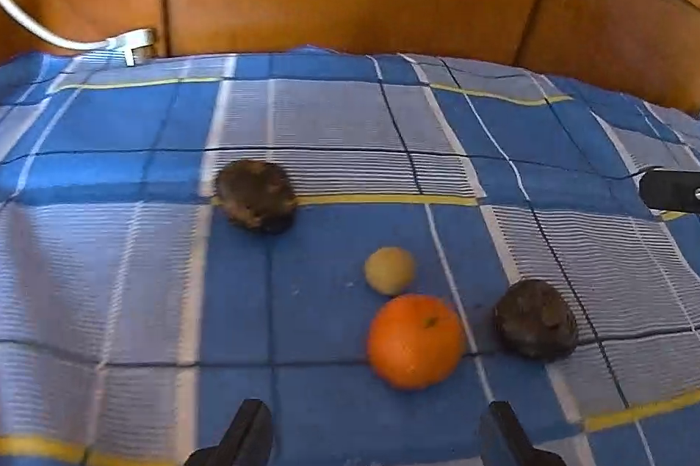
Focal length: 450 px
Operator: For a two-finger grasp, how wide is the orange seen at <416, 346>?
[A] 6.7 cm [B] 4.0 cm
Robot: B
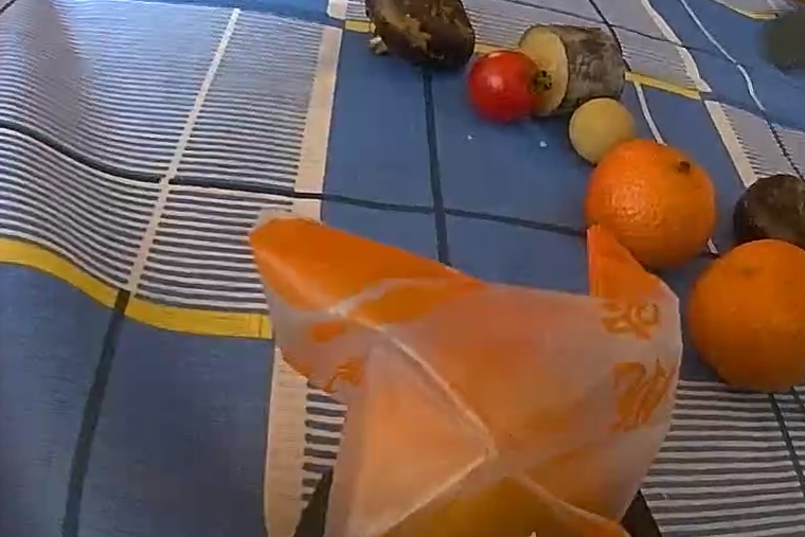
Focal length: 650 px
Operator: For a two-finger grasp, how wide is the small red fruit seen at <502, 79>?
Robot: 2.3 cm.
